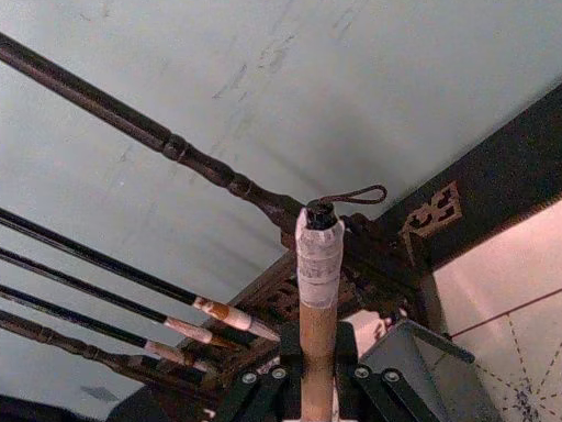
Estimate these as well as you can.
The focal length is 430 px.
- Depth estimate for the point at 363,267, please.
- 0.265 meters
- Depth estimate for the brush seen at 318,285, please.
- 0.140 meters
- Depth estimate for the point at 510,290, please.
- 0.251 meters
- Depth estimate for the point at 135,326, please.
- 0.632 meters
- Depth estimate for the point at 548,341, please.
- 0.220 meters
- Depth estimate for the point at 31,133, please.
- 0.378 meters
